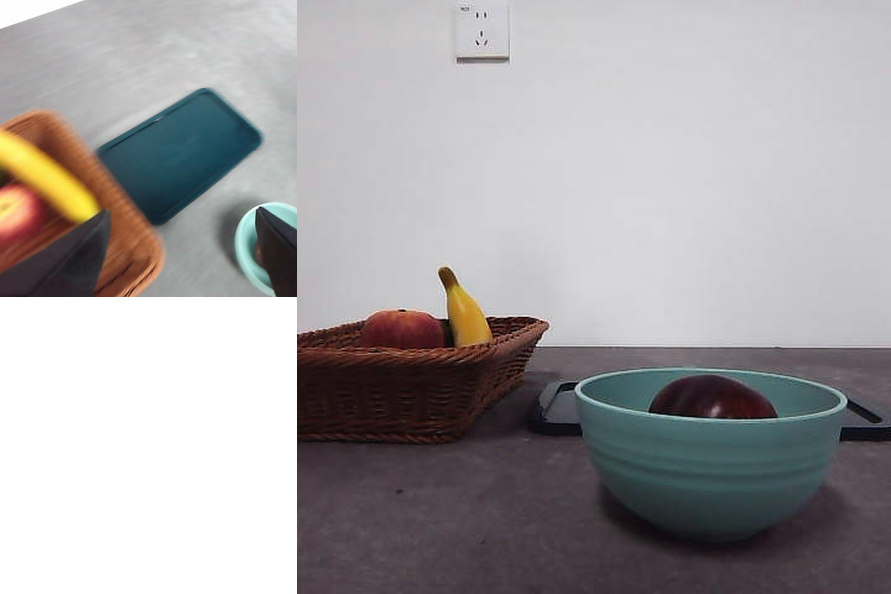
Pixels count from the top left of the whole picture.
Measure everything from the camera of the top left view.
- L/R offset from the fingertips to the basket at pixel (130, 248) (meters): 0.07 to the left
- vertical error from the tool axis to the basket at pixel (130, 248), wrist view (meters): 0.18 down
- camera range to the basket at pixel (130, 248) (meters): 0.37
